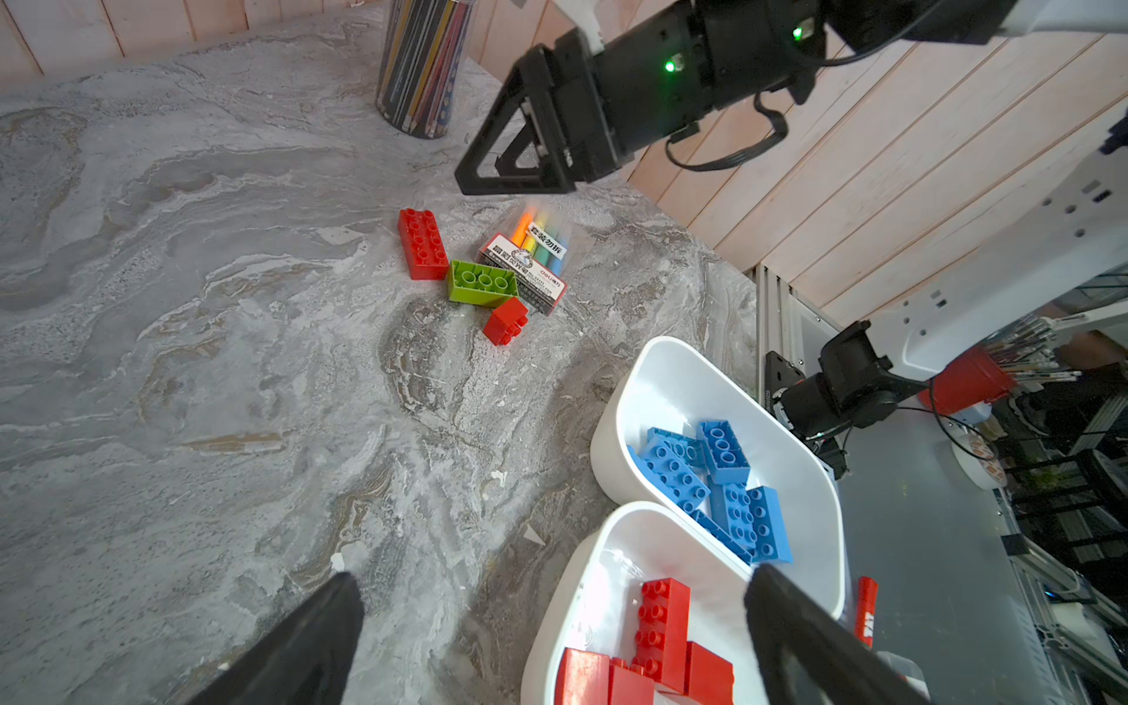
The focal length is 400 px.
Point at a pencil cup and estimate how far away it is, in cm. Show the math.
Location: (429, 25)
Endpoints: (382, 59), (456, 71)
Span in pixels = √((456 − 382)² + (71 − 59)²) = 75 px
True span ≈ 7.7 cm
Distance = focal length × true span / span in pixels = 400 × 7.7 / 75 = 41.1 cm
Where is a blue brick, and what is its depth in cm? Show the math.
Location: (726, 461)
Endpoints: (713, 421), (733, 484)
Span in pixels = √((733 − 713)² + (484 − 421)²) = 66 px
True span ≈ 6.6 cm
Distance = focal length × true span / span in pixels = 400 × 6.6 / 66 = 40.0 cm
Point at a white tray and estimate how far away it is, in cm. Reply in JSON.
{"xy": [675, 392], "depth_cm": 42.7}
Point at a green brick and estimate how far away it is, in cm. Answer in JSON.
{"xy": [479, 285], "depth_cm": 37.4}
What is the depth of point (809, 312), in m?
0.723
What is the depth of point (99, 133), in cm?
30.1
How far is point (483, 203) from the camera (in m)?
0.462
